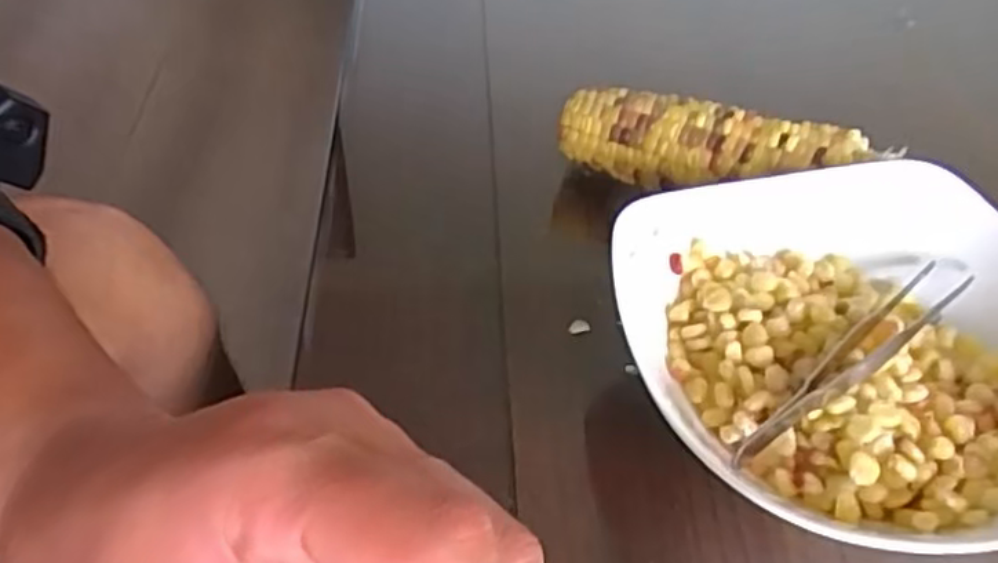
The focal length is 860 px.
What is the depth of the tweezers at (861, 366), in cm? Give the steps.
Edges: (730, 463), (935, 267)
Physical size parallel to the image plane ≈ 10.9 cm
Size in the image = sqrt((935 - 730)^2 + (463 - 267)^2) = 284 px
Distance = focal length * physical size / size in the image = 860 * 10.9 / 284 = 33.0 cm
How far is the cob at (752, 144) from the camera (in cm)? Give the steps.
Edges: (561, 109), (898, 157)
Physical size parallel to the image plane ≈ 17.0 cm
Size in the image = sqrt((898 - 561)^2 + (157 - 109)^2) = 340 px
Distance = focal length * physical size / size in the image = 860 * 17.0 / 340 = 43.0 cm
